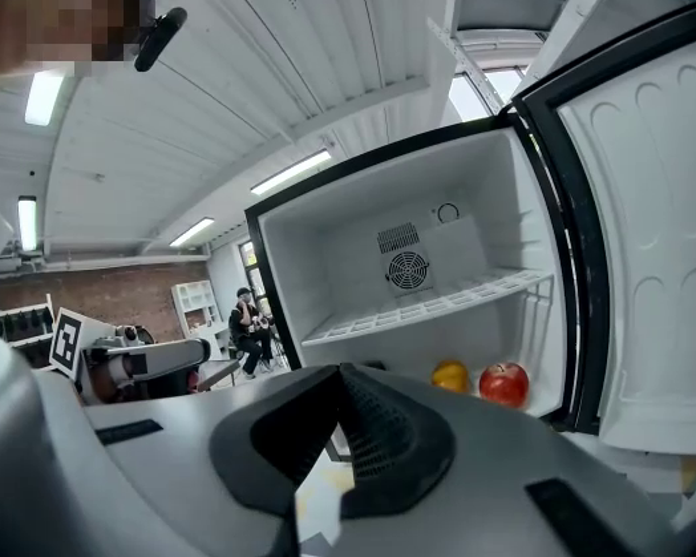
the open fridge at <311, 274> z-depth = 36.5 centimeters.
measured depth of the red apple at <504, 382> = 24.2 centimeters.
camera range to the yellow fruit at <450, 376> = 32.2 centimeters.
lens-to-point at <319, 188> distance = 24.2 centimeters.
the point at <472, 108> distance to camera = 283.2 centimeters.
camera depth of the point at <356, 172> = 23.0 centimeters.
